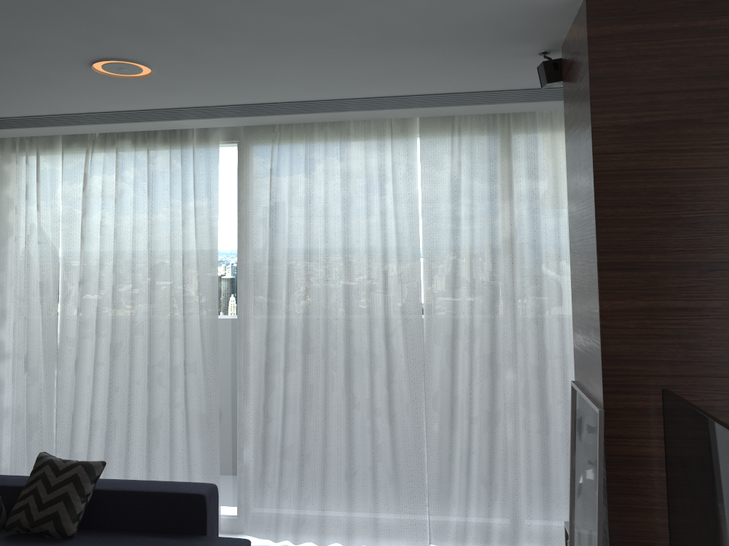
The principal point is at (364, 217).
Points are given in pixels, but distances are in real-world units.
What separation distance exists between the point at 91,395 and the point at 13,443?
24.7 inches

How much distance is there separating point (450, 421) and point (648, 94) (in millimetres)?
2294

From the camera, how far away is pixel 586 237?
7.13 feet

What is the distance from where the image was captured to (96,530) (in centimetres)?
331

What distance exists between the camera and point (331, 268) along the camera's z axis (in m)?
3.86

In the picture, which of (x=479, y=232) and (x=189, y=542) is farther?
(x=479, y=232)

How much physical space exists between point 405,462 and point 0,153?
336 cm

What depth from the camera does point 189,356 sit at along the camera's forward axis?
156 inches

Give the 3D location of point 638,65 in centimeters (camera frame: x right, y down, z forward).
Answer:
(89, -49, 204)

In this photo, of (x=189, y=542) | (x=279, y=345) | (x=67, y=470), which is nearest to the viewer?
(x=189, y=542)

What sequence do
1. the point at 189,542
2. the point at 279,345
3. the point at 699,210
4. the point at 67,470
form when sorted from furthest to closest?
the point at 279,345, the point at 67,470, the point at 189,542, the point at 699,210

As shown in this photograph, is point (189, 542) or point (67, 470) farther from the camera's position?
point (67, 470)

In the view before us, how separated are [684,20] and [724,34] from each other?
0.13m

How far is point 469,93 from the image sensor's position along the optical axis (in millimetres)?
3244

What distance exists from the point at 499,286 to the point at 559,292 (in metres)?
0.34

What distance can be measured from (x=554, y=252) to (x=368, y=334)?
1203 millimetres

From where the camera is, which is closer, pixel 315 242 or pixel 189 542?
pixel 189 542

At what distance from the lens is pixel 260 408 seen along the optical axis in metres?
3.88

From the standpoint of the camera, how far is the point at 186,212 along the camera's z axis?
4.03 meters

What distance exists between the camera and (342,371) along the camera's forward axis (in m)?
3.81

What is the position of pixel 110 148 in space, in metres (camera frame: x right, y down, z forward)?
(-1.70, -0.46, 4.21)

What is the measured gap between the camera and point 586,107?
2.12m

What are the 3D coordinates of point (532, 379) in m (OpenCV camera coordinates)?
(0.97, 0.94, 3.64)
